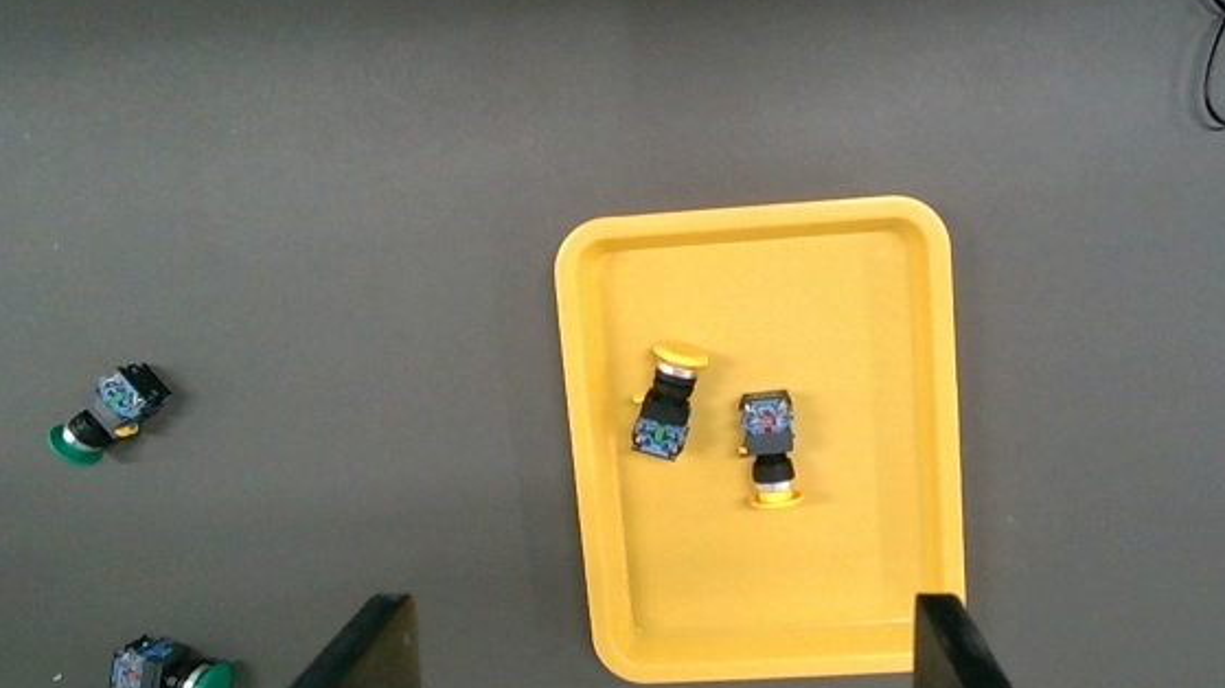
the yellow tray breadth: 10.4 in.
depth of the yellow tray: 23.5 in.
